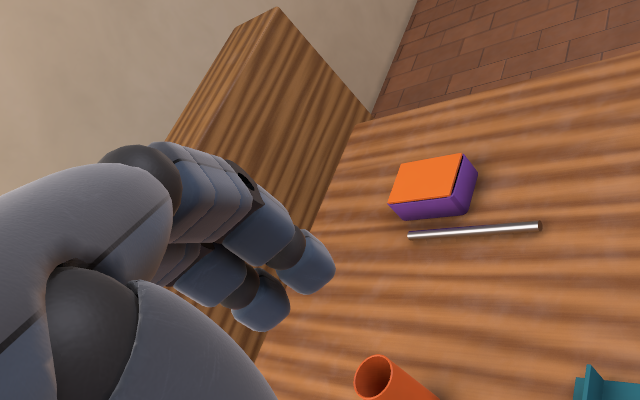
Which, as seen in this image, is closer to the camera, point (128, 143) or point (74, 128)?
point (74, 128)

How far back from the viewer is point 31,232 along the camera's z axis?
0.072m

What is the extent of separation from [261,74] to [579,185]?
0.935 meters

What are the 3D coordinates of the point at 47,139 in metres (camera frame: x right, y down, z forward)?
(-0.801, -0.178, 1.706)

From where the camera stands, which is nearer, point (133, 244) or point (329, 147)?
point (133, 244)

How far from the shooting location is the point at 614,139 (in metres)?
0.824

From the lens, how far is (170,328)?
0.237 feet

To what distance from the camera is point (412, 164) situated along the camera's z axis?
99.0 cm

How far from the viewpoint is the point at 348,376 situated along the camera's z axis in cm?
87.3

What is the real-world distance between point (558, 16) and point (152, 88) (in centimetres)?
162.3

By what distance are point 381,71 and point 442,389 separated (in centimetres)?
233.9

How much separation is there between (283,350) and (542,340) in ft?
1.479

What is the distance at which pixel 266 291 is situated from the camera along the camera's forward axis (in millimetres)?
175

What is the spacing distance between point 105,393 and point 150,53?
2062 mm

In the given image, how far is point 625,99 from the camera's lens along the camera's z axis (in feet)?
2.804

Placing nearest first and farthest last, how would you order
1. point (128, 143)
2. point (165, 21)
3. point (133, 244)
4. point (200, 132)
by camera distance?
point (133, 244) < point (200, 132) < point (128, 143) < point (165, 21)

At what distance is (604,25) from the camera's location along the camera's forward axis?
2148 mm

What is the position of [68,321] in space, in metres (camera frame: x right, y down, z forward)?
(-0.029, 0.014, 0.066)

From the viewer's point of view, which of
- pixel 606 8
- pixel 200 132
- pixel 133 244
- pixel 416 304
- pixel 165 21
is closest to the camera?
pixel 133 244

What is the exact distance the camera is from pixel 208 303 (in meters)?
0.168

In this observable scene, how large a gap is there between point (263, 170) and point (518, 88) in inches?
27.49

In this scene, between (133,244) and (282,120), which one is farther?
(282,120)

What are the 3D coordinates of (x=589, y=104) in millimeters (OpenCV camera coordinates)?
(415, -147, 893)
